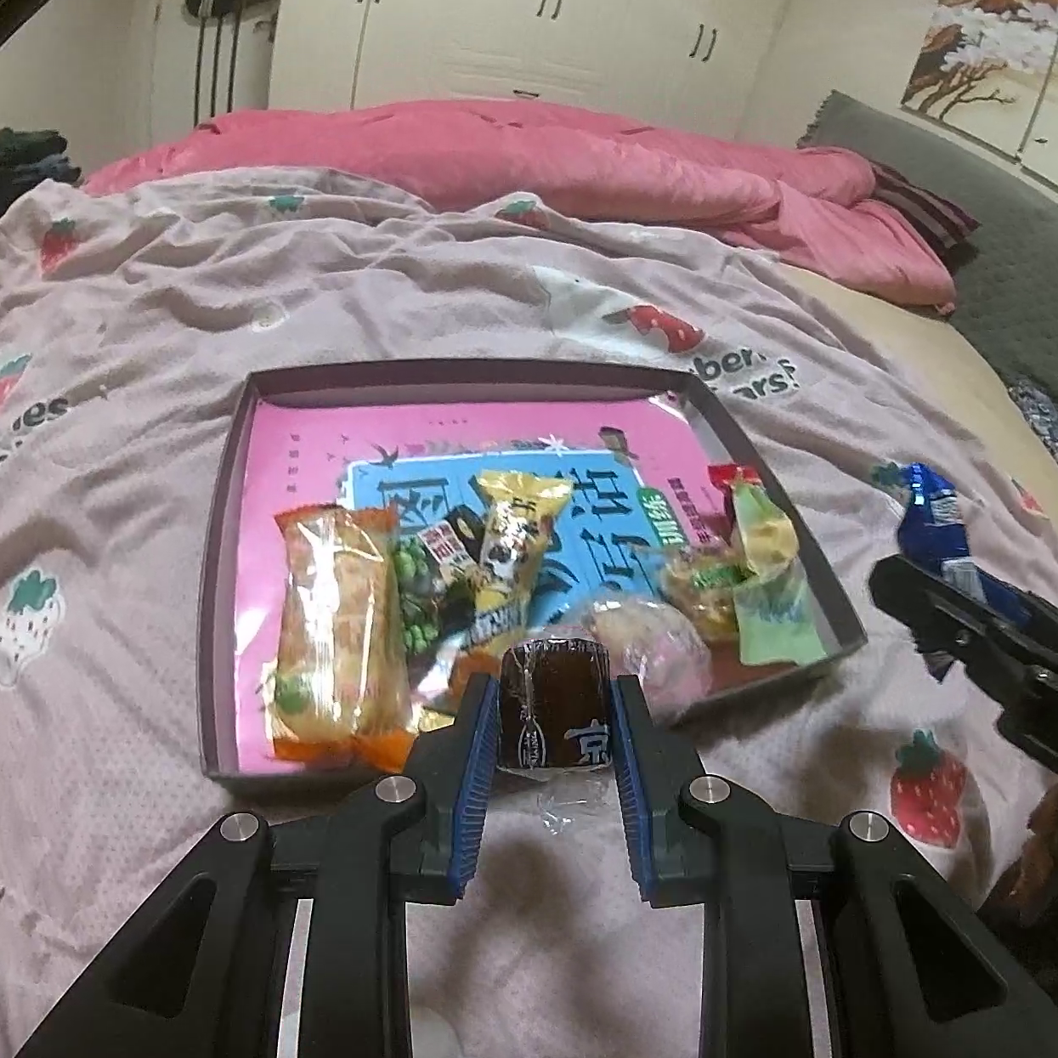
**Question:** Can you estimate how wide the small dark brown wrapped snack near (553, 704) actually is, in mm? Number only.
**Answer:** 24

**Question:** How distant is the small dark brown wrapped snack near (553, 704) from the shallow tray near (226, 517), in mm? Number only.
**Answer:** 189

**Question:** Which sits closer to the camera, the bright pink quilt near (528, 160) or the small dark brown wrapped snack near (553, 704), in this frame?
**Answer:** small dark brown wrapped snack

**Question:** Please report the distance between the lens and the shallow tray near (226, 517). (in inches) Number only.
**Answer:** 8.2

